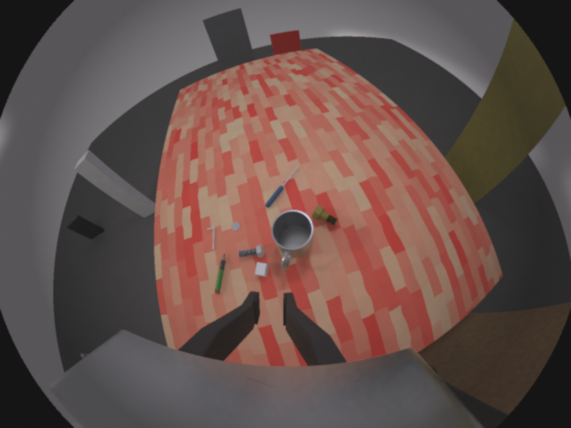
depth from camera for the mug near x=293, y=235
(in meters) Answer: 0.421 meters
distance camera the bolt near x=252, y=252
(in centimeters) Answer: 40.1 centimeters
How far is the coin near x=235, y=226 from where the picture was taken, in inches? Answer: 17.8 inches
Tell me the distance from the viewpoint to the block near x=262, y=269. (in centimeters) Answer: 38.1 centimeters
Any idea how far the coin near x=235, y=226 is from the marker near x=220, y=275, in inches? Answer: 5.0 inches
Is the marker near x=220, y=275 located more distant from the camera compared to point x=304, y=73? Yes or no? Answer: no
